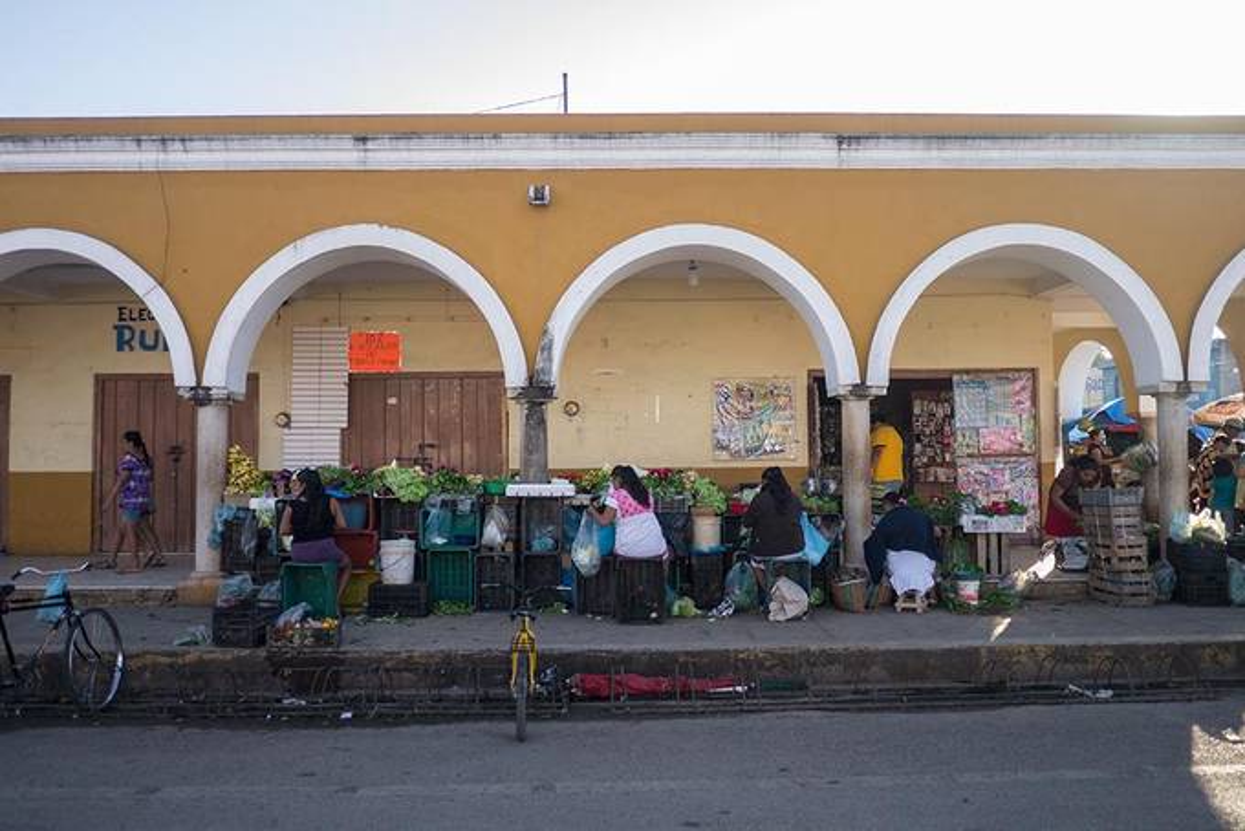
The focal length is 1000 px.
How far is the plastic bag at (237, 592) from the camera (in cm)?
821.9
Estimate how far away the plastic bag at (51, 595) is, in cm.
727.3
